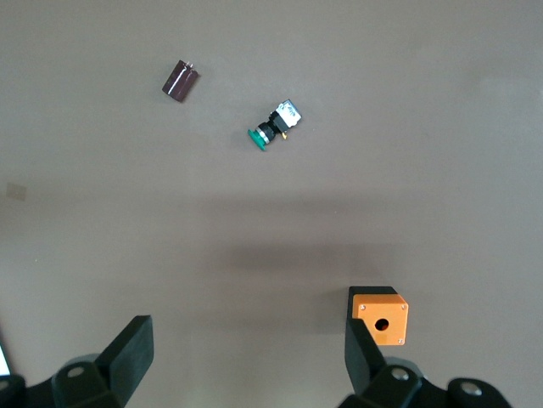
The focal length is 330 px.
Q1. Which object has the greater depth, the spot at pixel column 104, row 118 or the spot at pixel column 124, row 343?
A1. the spot at pixel column 104, row 118

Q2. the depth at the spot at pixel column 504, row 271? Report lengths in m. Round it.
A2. about 0.56 m

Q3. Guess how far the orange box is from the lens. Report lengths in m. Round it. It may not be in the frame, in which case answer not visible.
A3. about 0.50 m

